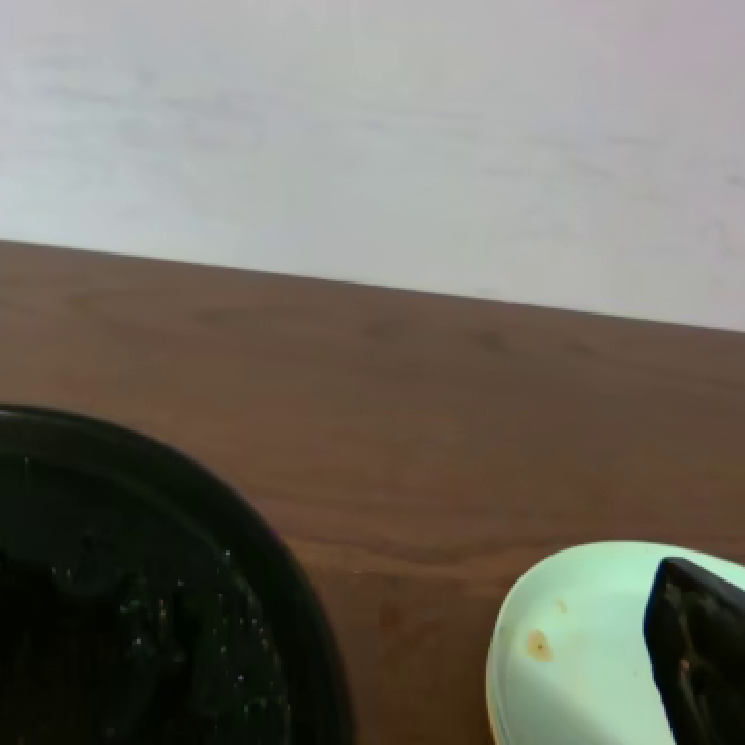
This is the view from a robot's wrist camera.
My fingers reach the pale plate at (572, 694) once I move 10.5 cm right, 15.6 cm down and 11.6 cm forward.
